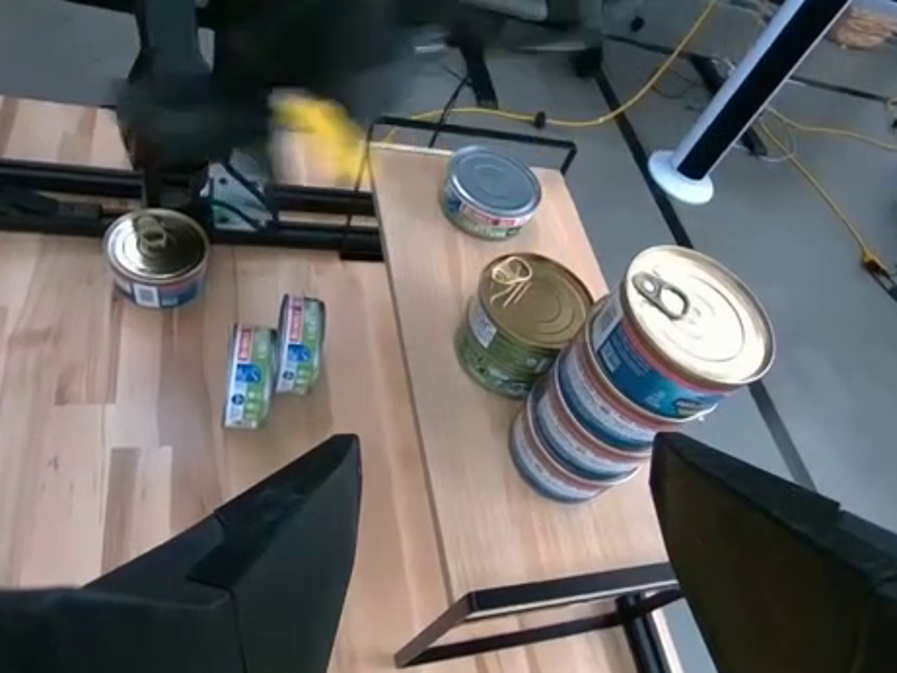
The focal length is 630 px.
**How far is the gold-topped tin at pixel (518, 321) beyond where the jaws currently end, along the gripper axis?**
30 centimetres

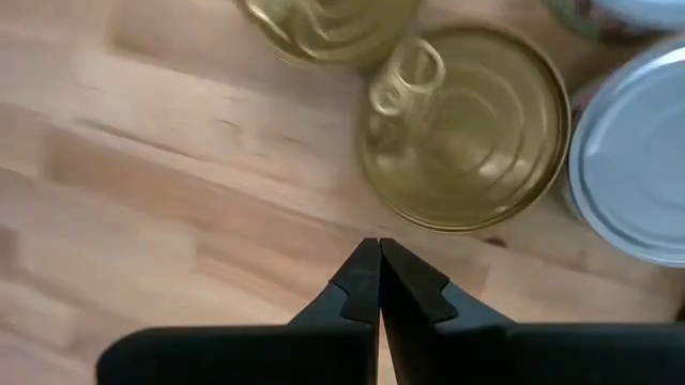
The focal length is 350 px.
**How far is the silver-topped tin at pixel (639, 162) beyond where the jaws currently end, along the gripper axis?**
3 centimetres

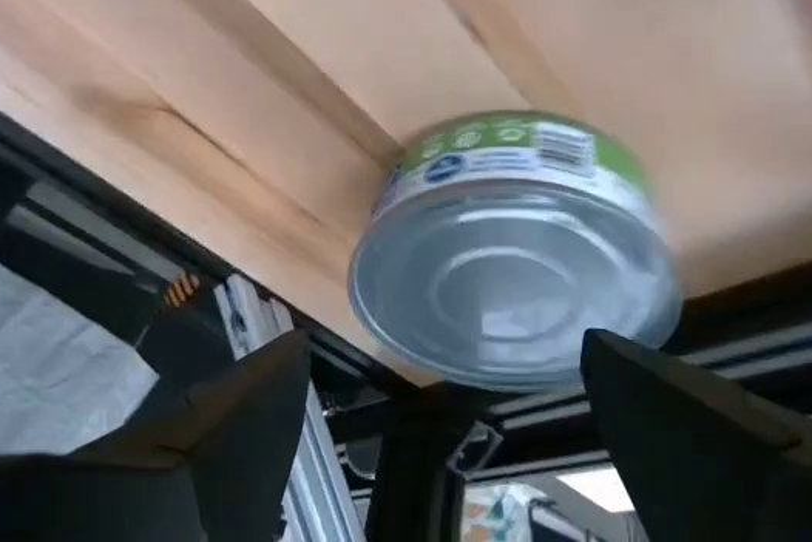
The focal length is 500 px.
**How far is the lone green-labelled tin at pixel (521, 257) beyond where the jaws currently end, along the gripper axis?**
2 centimetres

